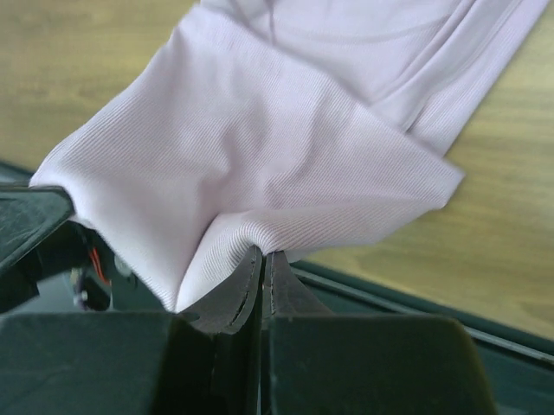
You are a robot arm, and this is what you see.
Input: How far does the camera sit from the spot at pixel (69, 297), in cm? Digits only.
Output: 47.1
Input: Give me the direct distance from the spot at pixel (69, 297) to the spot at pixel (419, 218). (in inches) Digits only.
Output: 18.5
